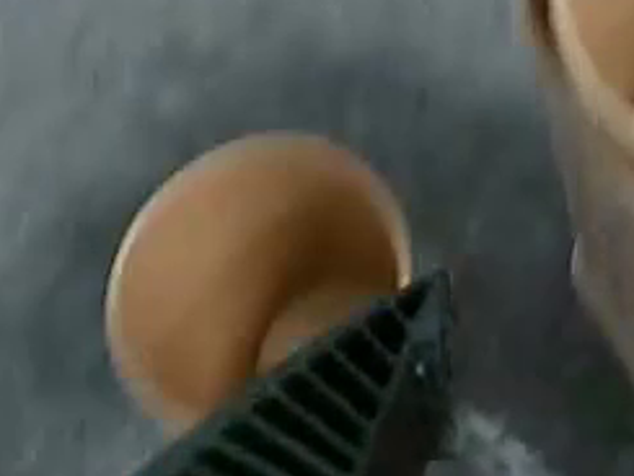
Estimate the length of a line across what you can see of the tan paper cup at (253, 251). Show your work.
Physical size: about 7.2 cm
Edges: (109, 348), (373, 173)
Size in the image = sqrt((373 - 109)^2 + (348 - 173)^2) = 317 px
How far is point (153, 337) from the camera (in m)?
0.291
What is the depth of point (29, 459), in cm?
34.8
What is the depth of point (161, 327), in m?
0.296
